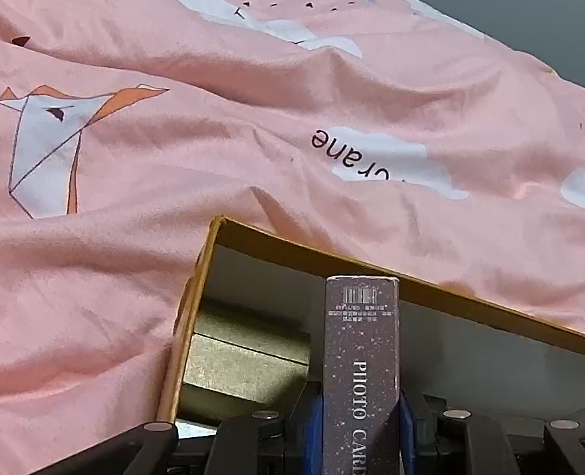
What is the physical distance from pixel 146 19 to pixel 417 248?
28.6 centimetres

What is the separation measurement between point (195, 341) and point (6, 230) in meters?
0.121

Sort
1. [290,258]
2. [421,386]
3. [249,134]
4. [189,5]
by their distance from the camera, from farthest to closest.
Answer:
[189,5] → [249,134] → [421,386] → [290,258]

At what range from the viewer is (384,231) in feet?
1.217

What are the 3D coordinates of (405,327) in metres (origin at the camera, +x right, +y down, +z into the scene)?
(0.056, 0.045, 0.241)

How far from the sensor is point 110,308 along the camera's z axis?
0.831 feet

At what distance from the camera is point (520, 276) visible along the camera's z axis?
386 mm

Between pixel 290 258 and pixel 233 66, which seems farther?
pixel 233 66

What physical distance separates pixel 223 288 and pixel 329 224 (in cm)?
14.3

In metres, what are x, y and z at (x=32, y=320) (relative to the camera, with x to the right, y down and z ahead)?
(-0.134, 0.039, 0.227)

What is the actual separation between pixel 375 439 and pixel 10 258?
20.6 cm

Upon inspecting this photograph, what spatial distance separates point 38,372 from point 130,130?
6.33 inches

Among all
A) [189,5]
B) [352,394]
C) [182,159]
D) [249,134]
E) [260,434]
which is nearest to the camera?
[260,434]

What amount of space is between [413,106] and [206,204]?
27.1 centimetres

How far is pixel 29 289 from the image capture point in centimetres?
23.3

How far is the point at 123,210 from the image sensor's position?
26.8 centimetres

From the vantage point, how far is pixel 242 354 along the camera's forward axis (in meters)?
0.225

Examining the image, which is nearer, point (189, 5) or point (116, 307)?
point (116, 307)

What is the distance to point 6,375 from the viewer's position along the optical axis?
8.07 inches

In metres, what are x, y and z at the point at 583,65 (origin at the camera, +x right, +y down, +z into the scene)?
(1.162, -0.741, 1.702)

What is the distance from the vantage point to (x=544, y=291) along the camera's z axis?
1.304 ft

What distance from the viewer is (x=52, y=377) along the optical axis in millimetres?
221
